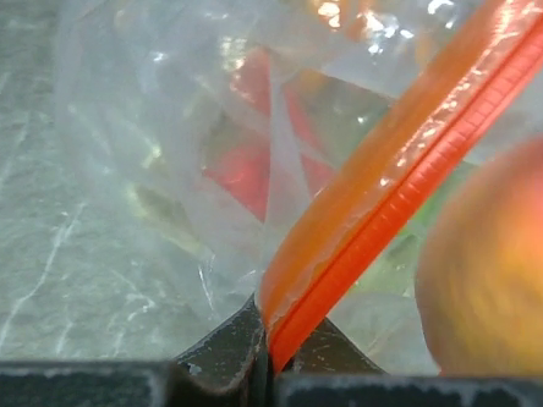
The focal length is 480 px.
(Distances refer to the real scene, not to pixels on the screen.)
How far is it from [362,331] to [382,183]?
328mm

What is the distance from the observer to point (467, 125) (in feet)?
0.236

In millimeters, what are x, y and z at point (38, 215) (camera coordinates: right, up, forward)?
(-192, -11, 410)

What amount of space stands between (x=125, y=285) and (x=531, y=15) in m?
0.384

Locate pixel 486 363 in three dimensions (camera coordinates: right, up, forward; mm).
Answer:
(48, -36, 103)

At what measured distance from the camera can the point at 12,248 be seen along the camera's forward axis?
0.405 meters

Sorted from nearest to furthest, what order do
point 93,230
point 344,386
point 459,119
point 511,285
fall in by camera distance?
1. point 344,386
2. point 459,119
3. point 511,285
4. point 93,230

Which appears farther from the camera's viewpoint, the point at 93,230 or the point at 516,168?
the point at 93,230

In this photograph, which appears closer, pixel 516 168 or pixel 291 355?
pixel 291 355

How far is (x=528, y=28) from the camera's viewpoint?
6.8cm

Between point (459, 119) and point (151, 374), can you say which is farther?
point (459, 119)

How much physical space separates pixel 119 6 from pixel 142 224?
0.197 metres

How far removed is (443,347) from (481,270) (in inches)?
0.96

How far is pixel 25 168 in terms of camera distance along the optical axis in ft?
1.363

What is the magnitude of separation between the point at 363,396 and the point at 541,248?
0.079 metres

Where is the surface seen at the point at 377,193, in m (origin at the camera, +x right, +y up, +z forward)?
(0.018, 0.002, 0.079)

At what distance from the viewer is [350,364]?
7.6 centimetres

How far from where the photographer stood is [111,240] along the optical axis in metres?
0.410

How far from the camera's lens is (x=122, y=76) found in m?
0.428

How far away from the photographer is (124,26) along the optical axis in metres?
0.439

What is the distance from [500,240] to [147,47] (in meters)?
0.395

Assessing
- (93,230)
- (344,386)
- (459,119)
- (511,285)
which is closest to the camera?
(344,386)

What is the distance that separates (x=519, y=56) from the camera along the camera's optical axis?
0.226ft
